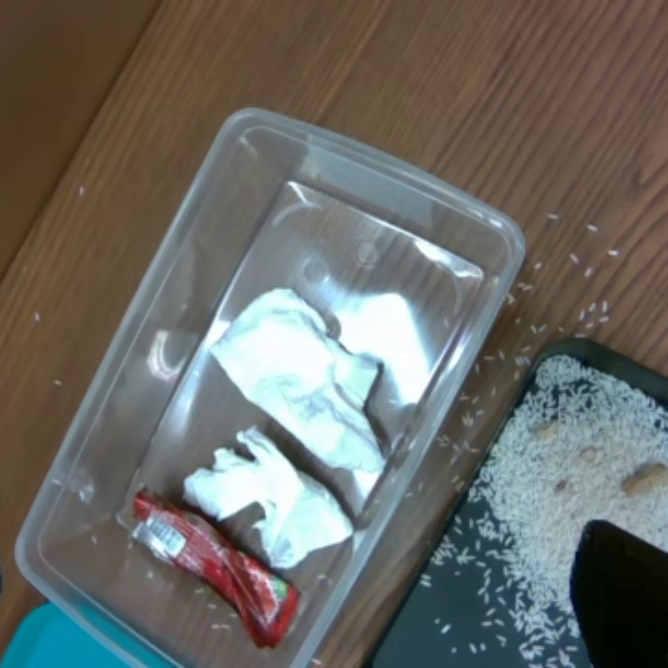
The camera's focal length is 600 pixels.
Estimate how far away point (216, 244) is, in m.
0.40
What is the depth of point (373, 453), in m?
0.38
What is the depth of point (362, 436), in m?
0.38
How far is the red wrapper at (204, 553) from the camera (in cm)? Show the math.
Physical size ≈ 13.7 cm
Edges: (137, 493), (286, 626)
Apparent size = √((286 - 137)² + (626 - 493)²) = 200 px
Distance = focal length × physical size / apparent size = 600 × 13.7 / 200 = 41.1 cm
